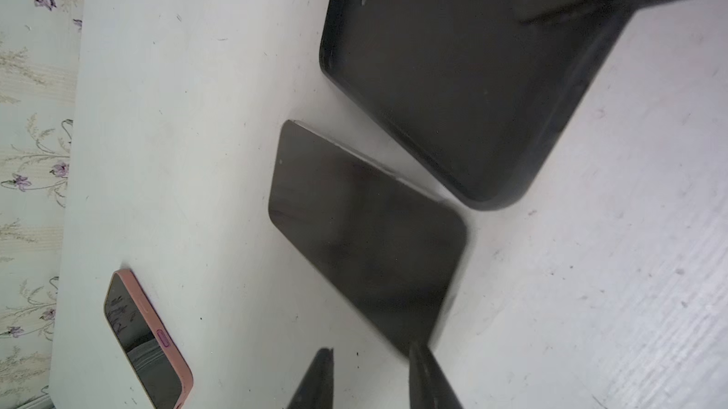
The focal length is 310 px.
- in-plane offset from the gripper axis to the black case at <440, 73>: right by 2.5 cm; up by 7.1 cm
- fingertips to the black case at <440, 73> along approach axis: 6.2 cm
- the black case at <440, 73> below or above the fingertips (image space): above
